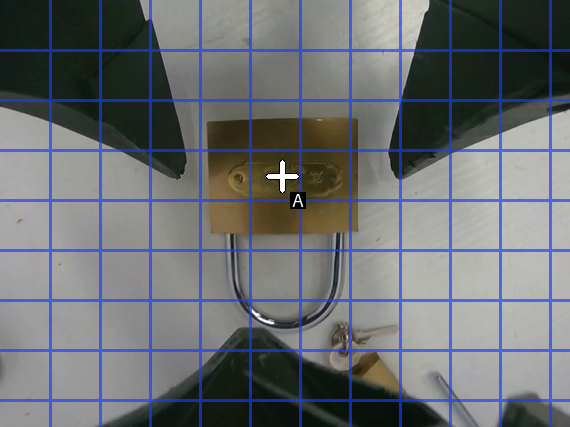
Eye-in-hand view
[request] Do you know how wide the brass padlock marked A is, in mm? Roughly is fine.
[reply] 65 millimeters
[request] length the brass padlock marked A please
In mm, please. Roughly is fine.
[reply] 102 millimeters
